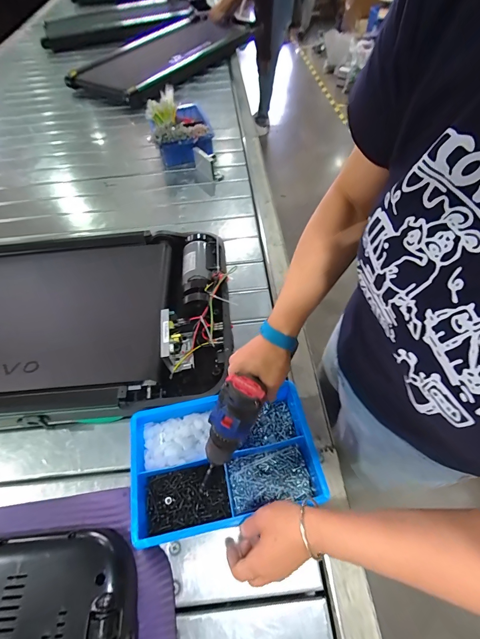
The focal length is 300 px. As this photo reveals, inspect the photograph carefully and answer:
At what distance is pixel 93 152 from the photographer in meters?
1.190

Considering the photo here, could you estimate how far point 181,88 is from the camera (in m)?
1.456

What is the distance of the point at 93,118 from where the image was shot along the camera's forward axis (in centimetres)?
145.4

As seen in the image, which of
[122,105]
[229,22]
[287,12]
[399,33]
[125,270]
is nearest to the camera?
[399,33]

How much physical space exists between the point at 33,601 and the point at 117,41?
7.812ft

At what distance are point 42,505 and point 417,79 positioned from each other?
744 millimetres

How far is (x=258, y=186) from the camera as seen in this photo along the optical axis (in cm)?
105.8

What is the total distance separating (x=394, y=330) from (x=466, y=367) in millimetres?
62

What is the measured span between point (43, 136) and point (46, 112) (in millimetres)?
226

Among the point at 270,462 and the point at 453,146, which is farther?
the point at 270,462

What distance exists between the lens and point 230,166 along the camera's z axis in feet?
3.654

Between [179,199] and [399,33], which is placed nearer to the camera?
[399,33]

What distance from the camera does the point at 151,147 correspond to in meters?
1.196

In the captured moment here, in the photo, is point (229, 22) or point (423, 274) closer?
point (423, 274)

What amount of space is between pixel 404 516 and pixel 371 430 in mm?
160

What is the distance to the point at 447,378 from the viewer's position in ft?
0.676

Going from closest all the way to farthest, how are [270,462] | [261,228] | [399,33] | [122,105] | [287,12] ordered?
1. [399,33]
2. [270,462]
3. [261,228]
4. [122,105]
5. [287,12]

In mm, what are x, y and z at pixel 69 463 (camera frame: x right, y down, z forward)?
(-323, 272, 576)

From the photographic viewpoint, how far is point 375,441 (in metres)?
0.468

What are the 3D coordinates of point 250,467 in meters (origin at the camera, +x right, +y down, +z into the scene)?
(0.018, 0.262, 0.537)

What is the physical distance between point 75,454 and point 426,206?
2.192ft

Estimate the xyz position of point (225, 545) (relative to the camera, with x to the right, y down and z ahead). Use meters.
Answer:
(-0.024, 0.368, 0.496)

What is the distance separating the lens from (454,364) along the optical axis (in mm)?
200
